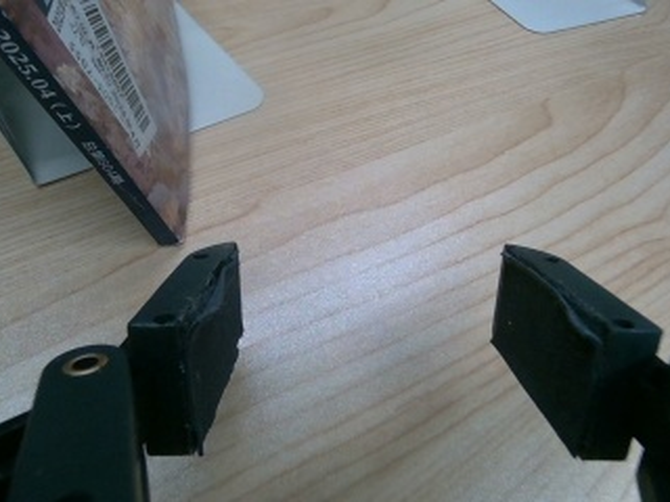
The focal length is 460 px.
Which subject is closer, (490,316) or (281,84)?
(490,316)

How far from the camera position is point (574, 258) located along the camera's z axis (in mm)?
146

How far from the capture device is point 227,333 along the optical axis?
8.6 cm

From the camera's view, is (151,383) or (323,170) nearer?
(151,383)

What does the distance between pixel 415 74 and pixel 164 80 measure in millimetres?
104

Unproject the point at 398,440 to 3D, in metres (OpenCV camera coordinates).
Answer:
(0.015, 0.044, 0.106)

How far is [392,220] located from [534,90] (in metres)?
0.105

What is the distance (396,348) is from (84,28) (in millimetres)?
103

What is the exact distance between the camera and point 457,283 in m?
0.134

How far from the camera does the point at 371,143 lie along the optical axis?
0.539 feet

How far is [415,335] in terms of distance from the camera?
123mm

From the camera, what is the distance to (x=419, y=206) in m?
0.150

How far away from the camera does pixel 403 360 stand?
0.118m

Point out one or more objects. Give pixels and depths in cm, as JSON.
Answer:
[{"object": "magazine", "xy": [105, 95], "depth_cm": 9.7}]

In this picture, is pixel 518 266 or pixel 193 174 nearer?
pixel 518 266

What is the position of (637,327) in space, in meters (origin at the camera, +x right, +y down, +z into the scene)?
(0.044, 0.011, 0.066)

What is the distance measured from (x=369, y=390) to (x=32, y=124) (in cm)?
13.4

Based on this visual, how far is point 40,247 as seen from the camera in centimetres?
12.2
